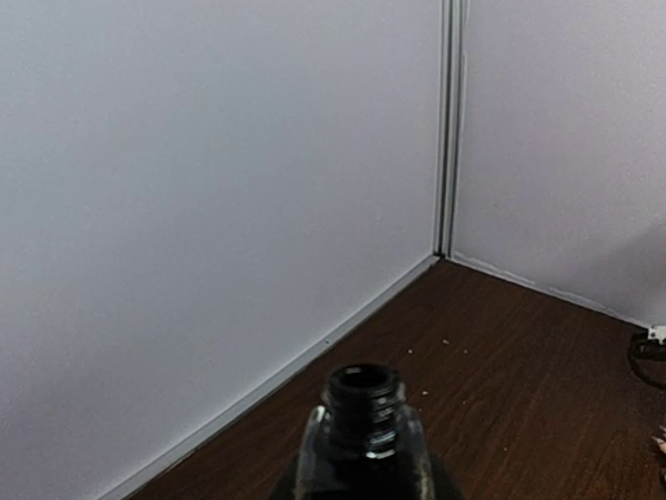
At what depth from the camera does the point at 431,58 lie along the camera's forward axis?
743mm

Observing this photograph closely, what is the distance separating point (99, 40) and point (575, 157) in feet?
2.340

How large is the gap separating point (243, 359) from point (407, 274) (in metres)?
0.394

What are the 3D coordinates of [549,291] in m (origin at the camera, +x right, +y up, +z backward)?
(0.420, -0.084, -0.839)

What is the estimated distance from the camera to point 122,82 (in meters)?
0.375

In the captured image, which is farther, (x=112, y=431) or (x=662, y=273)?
(x=662, y=273)

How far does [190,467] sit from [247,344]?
0.588 feet

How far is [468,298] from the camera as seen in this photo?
783 millimetres

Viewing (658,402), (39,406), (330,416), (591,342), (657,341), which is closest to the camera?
(330,416)

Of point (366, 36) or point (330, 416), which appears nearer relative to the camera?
point (330, 416)

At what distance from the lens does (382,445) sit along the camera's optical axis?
6.7 cm

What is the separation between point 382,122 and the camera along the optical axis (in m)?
0.693

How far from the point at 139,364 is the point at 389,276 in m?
0.491

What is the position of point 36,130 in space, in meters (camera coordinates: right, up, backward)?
(-0.249, 0.096, -0.328)

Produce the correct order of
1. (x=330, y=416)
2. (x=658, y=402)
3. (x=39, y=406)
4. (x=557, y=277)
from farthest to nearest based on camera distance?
(x=557, y=277) > (x=658, y=402) > (x=39, y=406) > (x=330, y=416)

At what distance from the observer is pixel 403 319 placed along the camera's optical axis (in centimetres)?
74.7

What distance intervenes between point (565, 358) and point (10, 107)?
744mm

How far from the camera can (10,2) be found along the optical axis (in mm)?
272

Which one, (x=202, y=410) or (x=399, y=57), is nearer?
(x=202, y=410)

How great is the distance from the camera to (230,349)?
0.584 m

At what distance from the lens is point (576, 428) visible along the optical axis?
51.0 cm

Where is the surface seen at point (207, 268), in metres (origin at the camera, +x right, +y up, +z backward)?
(-0.143, -0.021, -0.518)

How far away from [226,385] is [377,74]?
48.6 cm
